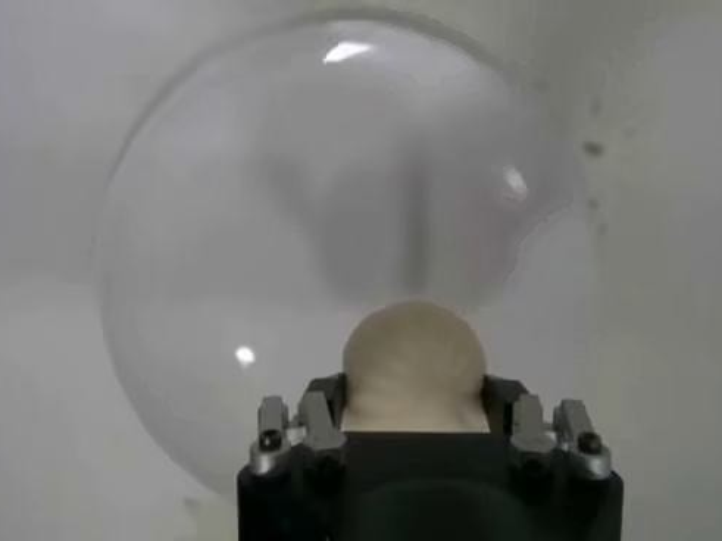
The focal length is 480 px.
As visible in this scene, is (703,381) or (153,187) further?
(703,381)

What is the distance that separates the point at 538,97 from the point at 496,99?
0.120 ft

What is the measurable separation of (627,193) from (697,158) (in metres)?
0.060

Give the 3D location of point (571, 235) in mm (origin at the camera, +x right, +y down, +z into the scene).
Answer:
(145, -24, 322)

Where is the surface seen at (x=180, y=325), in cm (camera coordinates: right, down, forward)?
(-11.4, 3.5, 31.1)

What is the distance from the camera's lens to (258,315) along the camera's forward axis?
31.7cm

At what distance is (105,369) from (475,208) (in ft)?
0.858

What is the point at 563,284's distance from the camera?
326 mm

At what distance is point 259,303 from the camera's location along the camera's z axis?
1.038 ft

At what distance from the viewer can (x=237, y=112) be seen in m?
0.298

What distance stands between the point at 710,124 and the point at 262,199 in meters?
0.321

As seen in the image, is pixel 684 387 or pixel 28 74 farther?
pixel 684 387

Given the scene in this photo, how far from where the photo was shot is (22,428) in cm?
31.3

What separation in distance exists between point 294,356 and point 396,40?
0.689 ft

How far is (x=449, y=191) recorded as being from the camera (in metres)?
0.319

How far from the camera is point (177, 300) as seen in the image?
30.9cm

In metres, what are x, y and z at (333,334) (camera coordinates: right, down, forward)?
(-0.018, 0.042, 0.321)

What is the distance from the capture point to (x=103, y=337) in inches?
12.31

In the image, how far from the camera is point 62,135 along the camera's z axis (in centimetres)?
30.7

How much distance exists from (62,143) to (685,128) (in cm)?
41.8

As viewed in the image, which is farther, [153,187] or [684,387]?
[684,387]
